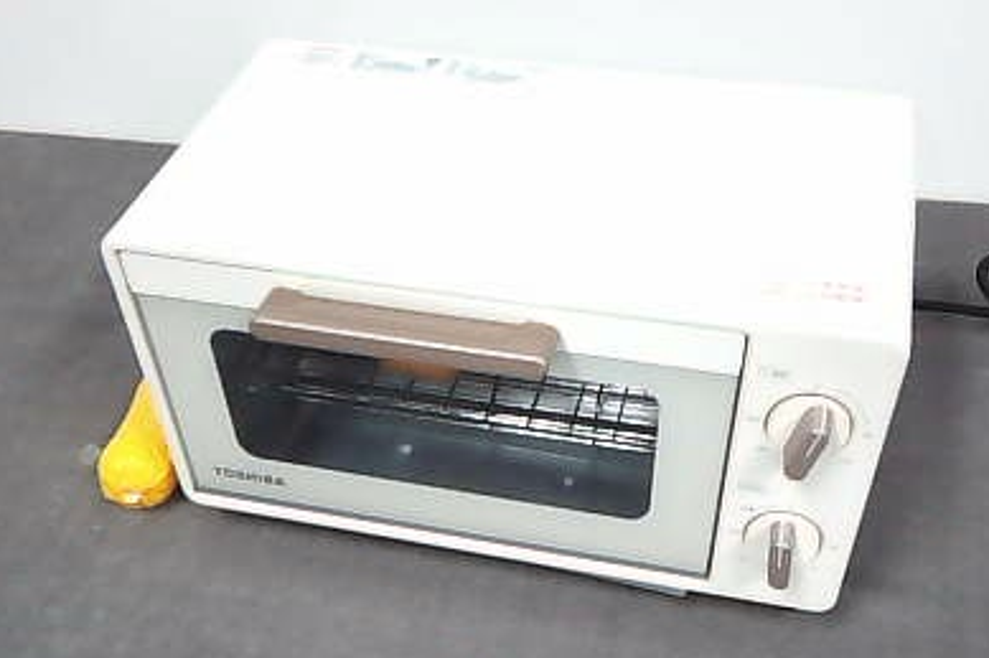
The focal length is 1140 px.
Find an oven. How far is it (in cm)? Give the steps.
Position in the image: (552, 176)
Opposite edges: (105, 263), (905, 363)
Size in pixels = √((905 − 105)² + (363 − 263)²) = 806 px
Physical size ≈ 35.5 cm
Depth = focal length × physical size / size in pixels = 1140 × 35.5 / 806 = 50.2 cm
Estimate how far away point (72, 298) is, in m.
0.819
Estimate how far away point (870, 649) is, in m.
0.604
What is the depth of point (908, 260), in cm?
49.4
